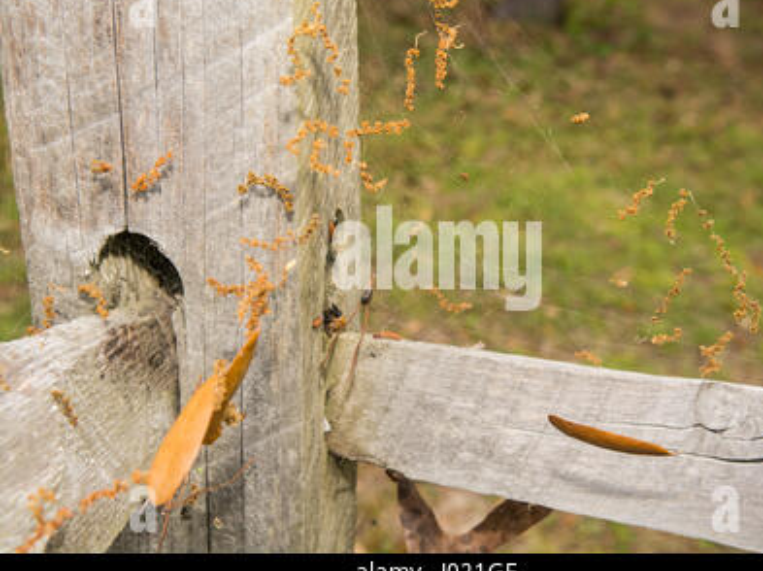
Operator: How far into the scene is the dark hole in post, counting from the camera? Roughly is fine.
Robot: 52 centimeters
